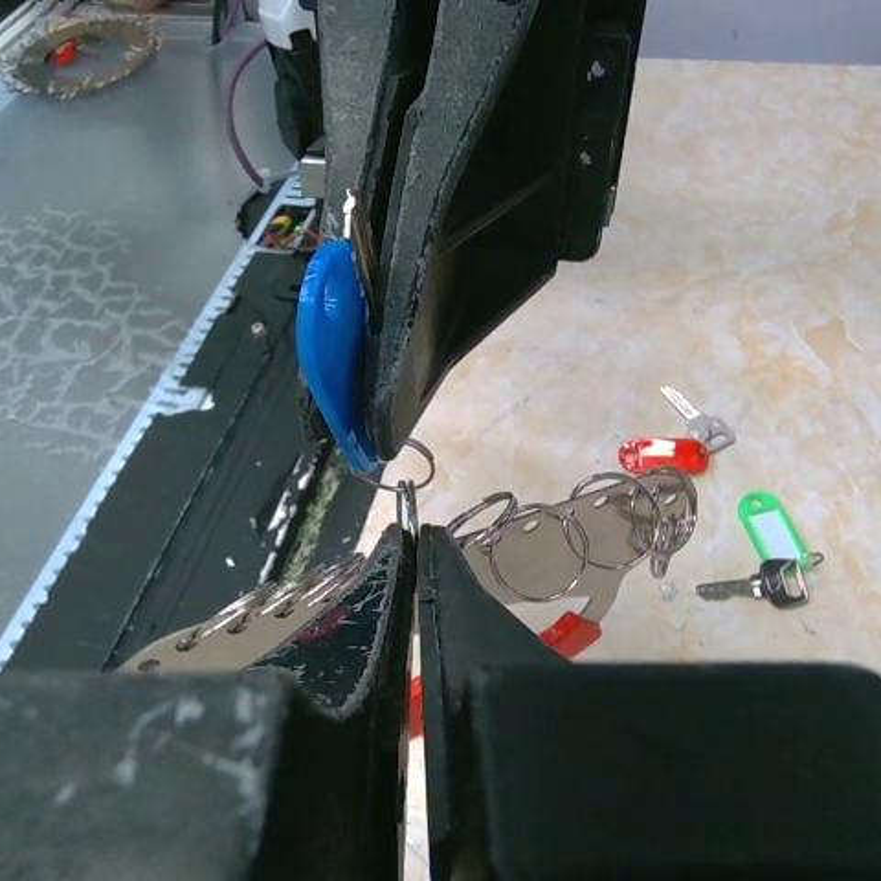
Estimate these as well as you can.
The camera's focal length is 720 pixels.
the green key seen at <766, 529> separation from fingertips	28 cm.
